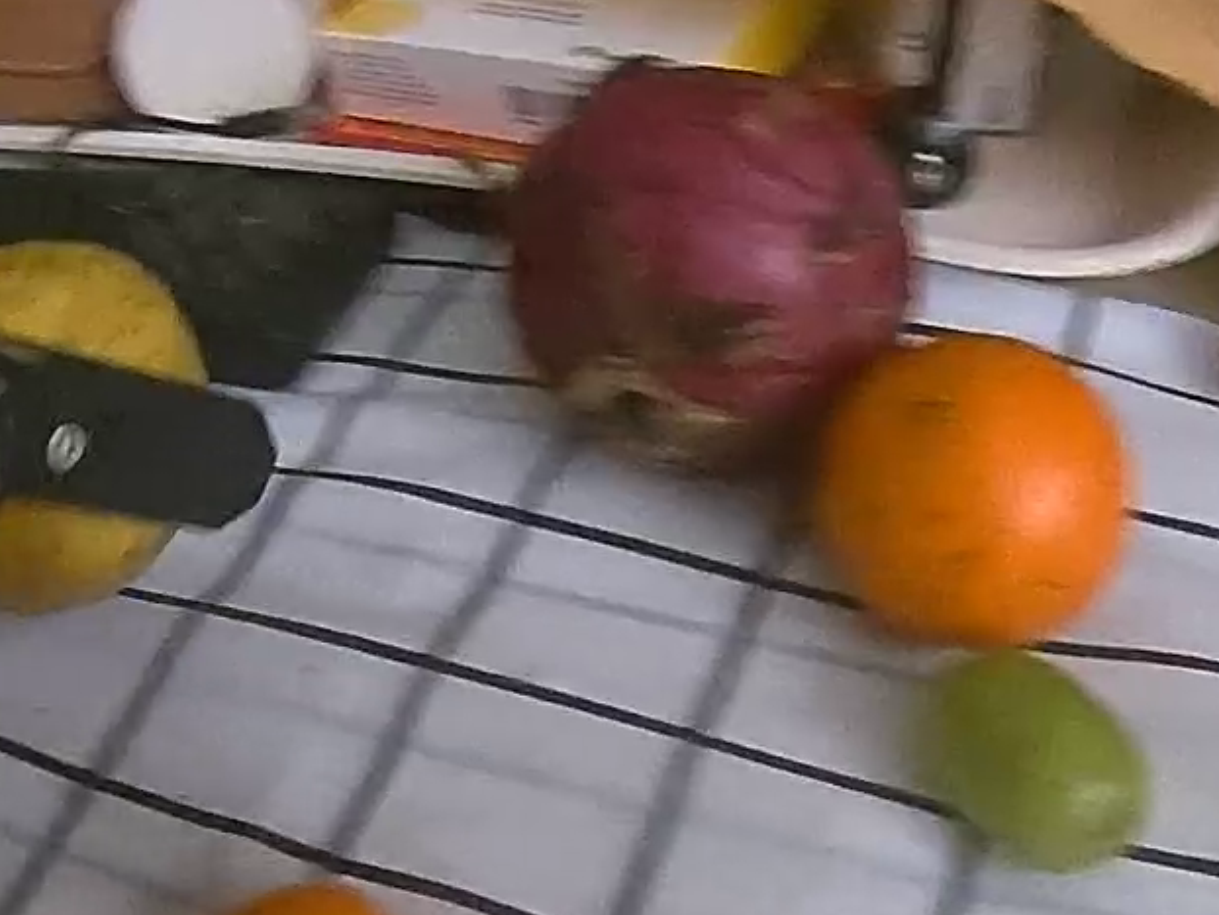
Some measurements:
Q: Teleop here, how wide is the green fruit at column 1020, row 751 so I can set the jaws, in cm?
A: about 2.6 centimetres
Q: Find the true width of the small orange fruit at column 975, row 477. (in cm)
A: about 5.1 centimetres
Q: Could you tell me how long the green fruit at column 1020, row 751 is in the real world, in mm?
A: about 40 millimetres
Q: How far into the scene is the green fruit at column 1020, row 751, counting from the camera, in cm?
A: about 21.3 centimetres
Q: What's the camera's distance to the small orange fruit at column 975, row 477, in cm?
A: about 22.2 centimetres
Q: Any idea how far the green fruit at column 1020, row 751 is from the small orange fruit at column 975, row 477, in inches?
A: about 1.7 inches
